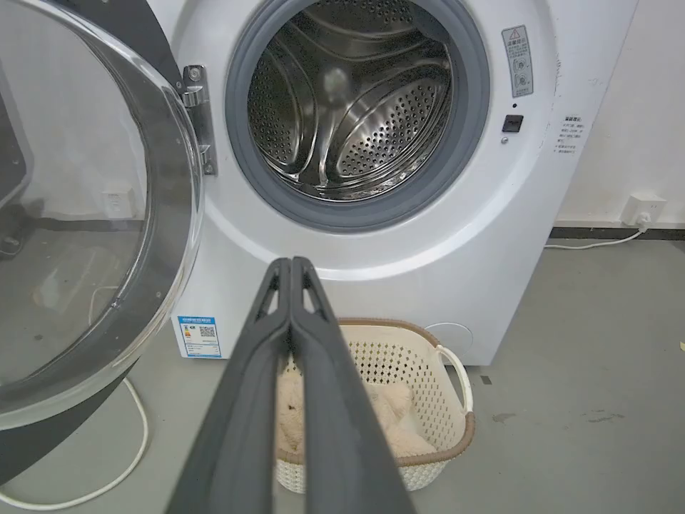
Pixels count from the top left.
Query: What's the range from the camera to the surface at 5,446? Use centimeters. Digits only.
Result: 25.6
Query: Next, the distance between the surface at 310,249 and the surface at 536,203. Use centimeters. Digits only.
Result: 33.0
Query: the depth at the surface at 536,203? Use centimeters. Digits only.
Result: 51.6
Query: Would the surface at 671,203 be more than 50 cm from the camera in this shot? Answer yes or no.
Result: Yes
